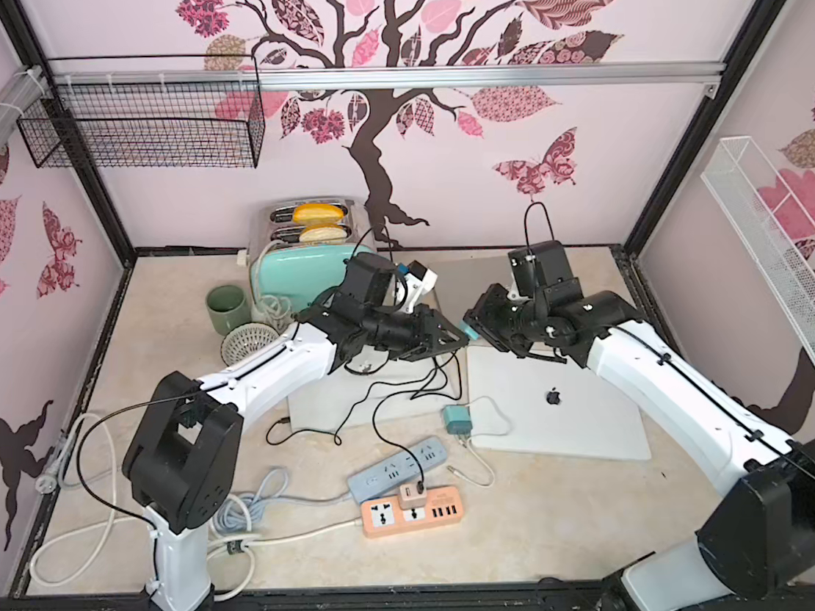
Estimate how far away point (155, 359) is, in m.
1.05
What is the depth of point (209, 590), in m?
0.67
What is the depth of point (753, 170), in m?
0.87
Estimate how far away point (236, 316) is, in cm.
104.2
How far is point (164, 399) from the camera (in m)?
0.51
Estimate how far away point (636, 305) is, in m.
1.14
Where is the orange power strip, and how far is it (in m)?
(443, 507), 0.838 m
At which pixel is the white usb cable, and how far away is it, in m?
(467, 438), 0.930 m
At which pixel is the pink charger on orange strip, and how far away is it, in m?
(409, 498), 0.806 m
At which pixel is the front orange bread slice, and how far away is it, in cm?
(314, 233), 100.0 cm
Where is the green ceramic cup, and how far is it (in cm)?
(227, 308), 105.6 cm
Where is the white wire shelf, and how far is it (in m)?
(767, 230), 0.873 m
